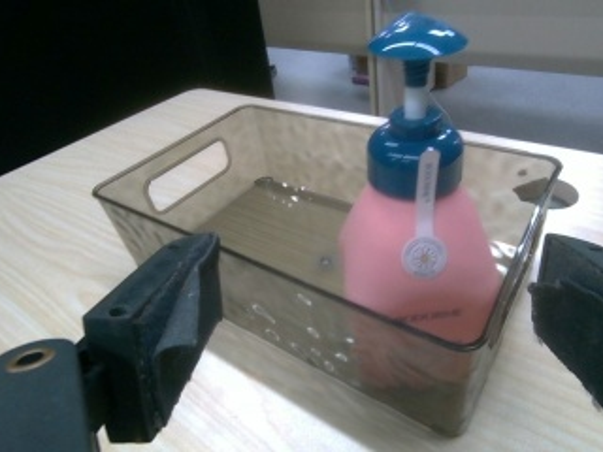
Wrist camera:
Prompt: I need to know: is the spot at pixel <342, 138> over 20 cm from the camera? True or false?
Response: True

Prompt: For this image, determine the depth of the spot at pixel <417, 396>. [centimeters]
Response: 18.6 cm from the camera.

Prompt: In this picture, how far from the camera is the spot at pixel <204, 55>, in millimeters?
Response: It's roughly 1360 mm from the lens.

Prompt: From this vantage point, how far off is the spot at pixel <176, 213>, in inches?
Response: Roughly 13.4 in.

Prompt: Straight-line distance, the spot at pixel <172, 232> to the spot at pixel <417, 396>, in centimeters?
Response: 15.4 cm or so.

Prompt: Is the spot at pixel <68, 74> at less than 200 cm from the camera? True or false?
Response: True

